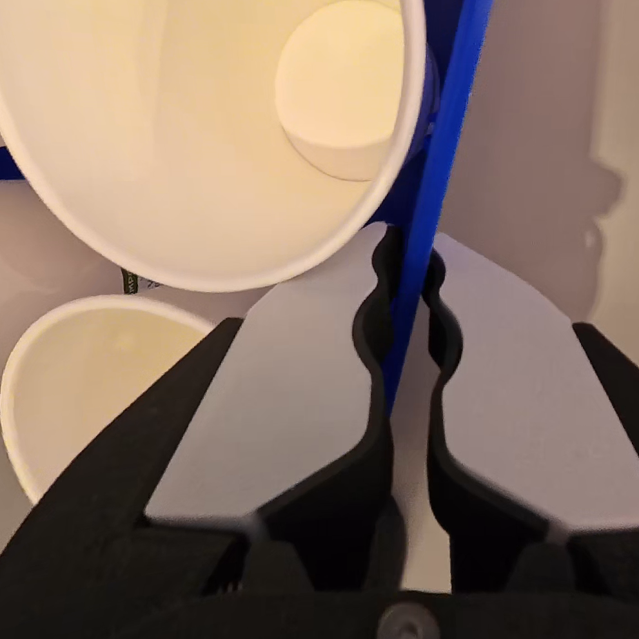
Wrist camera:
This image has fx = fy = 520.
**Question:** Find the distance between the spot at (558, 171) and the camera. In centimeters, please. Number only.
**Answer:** 18

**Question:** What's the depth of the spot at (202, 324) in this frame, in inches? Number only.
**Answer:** 5

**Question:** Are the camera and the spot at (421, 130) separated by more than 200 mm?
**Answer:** no

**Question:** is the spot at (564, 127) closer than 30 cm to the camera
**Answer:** yes

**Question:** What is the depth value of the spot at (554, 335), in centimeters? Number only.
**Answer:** 9

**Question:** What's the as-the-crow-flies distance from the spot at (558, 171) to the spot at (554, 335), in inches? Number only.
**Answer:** 5

